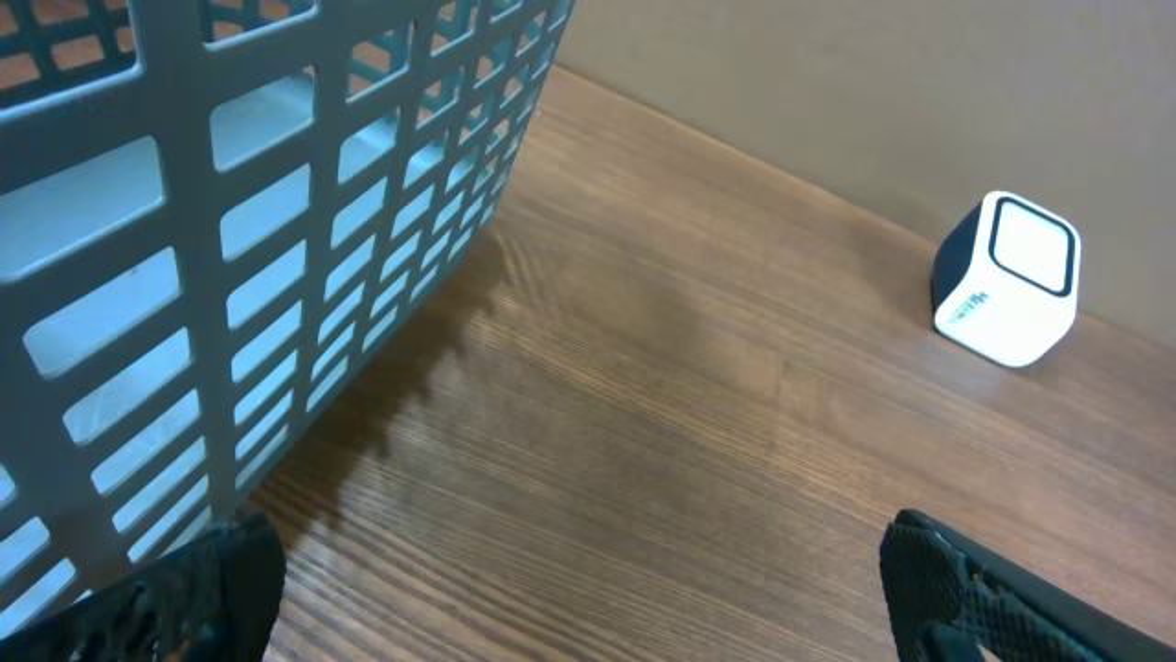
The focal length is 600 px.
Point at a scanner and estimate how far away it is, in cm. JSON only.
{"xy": [1006, 282], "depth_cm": 45.9}
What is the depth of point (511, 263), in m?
0.394
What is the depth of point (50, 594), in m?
0.130
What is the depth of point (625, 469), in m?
0.314
